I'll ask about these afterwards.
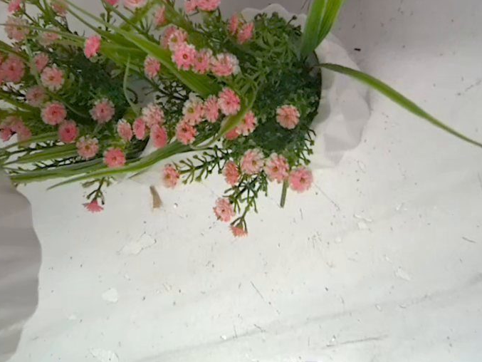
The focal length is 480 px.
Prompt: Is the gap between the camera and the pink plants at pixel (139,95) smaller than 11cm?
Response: no

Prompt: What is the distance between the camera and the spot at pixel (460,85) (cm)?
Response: 29.8

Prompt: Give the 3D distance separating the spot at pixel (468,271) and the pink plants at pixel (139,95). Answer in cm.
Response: 21.4

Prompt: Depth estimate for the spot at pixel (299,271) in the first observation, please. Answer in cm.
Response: 34.1

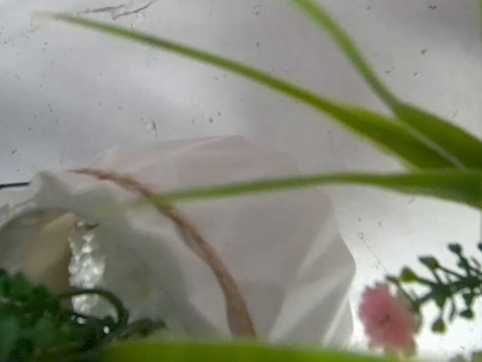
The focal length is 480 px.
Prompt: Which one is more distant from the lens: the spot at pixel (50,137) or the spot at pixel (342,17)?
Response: spot at pixel (50,137)

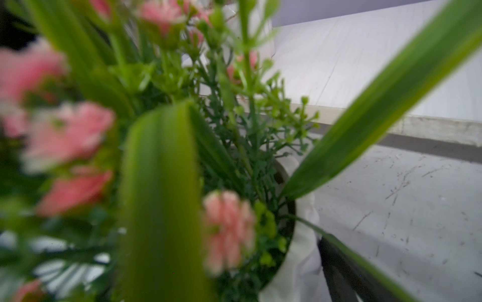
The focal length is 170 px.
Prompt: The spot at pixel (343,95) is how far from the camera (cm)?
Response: 13.0

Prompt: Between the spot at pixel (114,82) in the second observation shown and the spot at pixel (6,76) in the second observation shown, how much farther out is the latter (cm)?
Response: 4.7

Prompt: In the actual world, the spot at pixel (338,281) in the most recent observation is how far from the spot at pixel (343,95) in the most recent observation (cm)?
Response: 11.4

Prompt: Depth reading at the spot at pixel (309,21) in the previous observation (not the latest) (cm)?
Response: 22.0

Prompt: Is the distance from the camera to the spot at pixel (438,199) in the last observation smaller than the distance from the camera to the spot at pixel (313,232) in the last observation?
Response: no

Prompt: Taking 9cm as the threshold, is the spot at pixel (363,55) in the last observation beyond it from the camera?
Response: yes

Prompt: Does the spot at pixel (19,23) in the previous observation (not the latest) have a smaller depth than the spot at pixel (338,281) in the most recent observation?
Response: no

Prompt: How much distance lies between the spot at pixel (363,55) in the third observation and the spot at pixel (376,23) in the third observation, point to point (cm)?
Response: 7.8

